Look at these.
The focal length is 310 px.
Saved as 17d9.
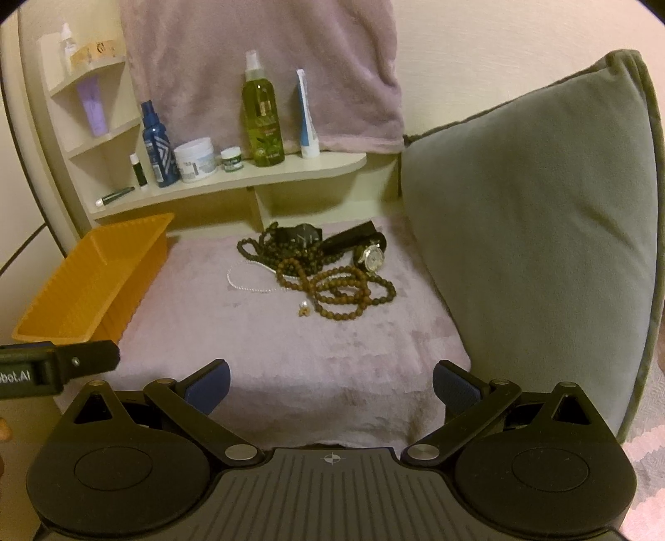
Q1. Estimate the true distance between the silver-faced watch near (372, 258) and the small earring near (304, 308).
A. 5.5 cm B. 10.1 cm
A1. B

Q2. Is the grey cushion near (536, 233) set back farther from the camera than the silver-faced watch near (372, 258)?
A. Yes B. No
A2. B

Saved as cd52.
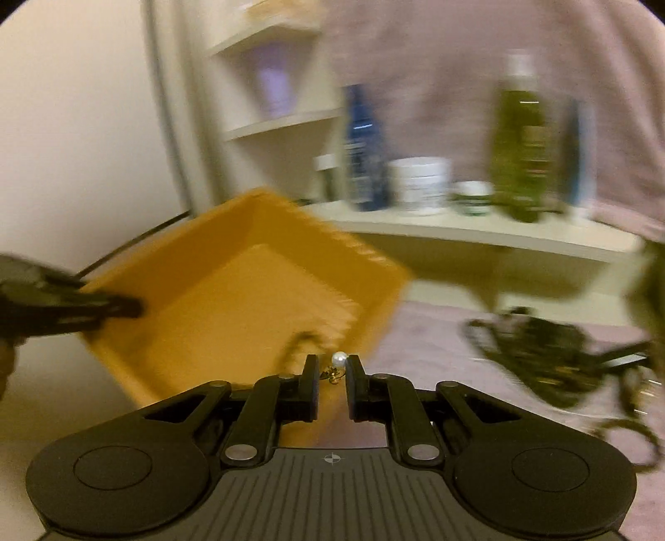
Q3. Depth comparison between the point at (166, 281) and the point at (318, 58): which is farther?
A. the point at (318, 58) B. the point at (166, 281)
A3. A

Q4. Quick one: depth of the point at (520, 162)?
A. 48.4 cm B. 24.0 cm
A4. B

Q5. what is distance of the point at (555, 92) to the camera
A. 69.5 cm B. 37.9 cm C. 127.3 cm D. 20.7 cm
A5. D

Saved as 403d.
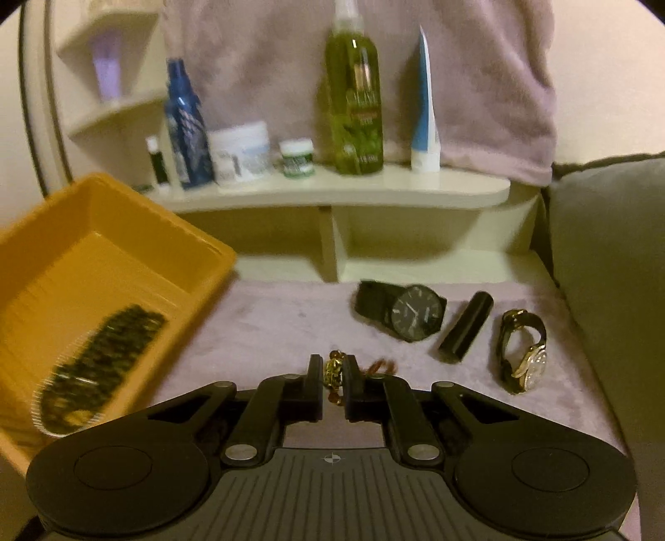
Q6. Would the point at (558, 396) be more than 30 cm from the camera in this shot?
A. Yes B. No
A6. B

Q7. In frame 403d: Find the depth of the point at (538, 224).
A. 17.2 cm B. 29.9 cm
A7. B

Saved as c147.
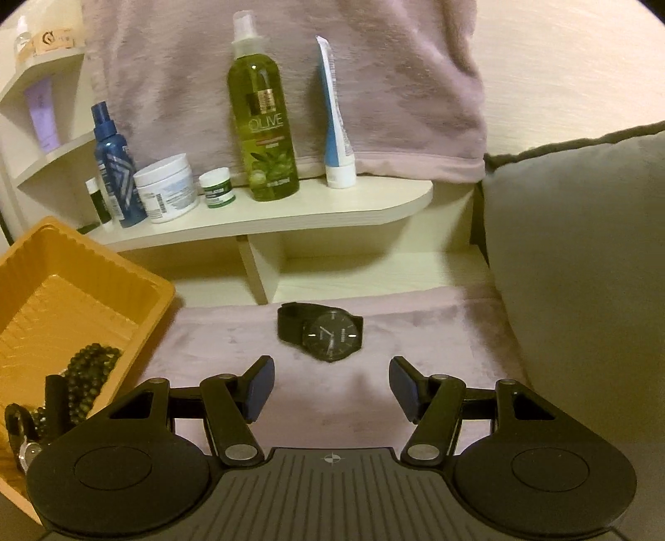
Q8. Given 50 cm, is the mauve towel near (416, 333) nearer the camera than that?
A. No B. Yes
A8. B

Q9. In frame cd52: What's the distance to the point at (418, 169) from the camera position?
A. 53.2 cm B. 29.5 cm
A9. B

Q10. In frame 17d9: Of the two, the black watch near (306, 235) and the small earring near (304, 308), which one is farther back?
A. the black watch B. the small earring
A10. A

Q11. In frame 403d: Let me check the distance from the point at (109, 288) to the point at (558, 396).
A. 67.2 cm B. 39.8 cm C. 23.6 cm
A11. B

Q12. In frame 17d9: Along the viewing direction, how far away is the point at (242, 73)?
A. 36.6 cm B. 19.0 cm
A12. A

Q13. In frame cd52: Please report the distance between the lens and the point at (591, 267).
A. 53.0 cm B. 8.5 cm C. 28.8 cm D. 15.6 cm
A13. C

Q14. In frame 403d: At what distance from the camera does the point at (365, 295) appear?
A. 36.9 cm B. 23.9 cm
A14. B

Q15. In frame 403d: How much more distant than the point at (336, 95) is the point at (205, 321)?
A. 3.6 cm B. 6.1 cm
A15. A

